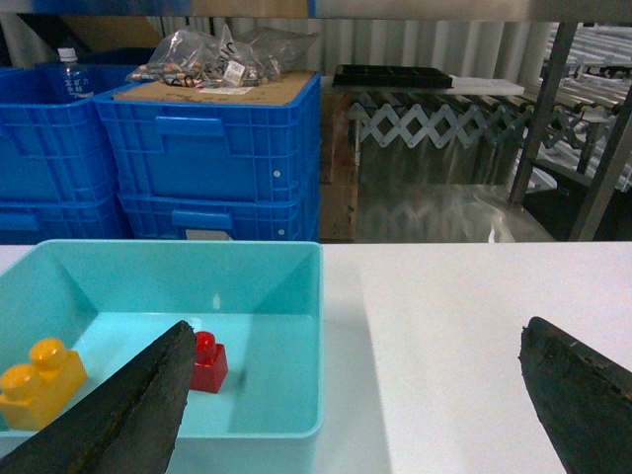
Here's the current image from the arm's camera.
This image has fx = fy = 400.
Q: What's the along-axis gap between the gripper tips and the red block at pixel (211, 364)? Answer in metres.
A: About 0.184 m, forward only.
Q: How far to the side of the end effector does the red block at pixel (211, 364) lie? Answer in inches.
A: That's 4.5 in to the left.
